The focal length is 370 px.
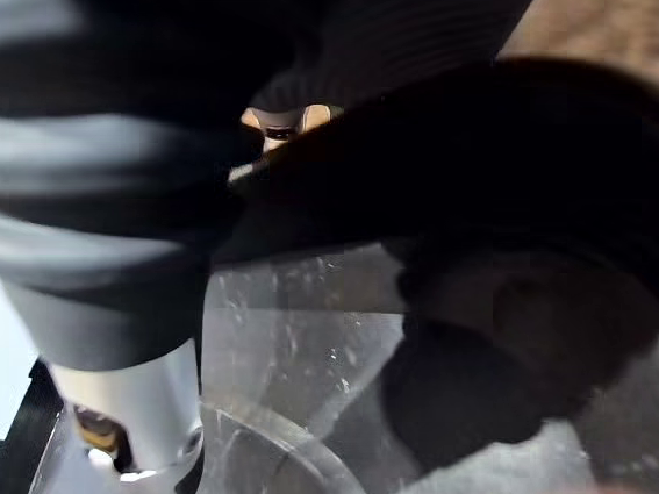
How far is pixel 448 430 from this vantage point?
0.08 m

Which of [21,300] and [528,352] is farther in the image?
[528,352]

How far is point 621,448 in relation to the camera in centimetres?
10.5

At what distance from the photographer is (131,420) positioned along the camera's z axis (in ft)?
0.19

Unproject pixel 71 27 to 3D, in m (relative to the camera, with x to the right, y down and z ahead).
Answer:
(-0.024, -0.021, 0.036)

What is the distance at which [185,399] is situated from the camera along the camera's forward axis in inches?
2.57

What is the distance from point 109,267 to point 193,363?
28 millimetres

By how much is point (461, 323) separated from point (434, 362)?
1.3 cm

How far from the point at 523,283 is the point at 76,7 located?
9.7 cm

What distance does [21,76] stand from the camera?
4.0 centimetres

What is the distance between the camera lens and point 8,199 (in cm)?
4.4

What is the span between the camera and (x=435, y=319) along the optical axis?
0.323ft

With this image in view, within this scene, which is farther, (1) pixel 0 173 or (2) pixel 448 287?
(2) pixel 448 287

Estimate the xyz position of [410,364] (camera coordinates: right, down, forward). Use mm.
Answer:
(21, 30, 93)

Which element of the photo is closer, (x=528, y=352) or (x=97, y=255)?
(x=97, y=255)

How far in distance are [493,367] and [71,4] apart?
9.7 cm

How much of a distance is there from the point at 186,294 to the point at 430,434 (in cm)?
6.3

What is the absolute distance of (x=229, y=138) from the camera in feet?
0.17

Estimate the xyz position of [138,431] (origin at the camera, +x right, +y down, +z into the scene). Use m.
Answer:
(-0.032, 0.031, 0.059)

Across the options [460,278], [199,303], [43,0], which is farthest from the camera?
[460,278]

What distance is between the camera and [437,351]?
0.09 meters

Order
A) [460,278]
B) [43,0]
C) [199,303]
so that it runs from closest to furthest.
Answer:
[43,0] → [199,303] → [460,278]
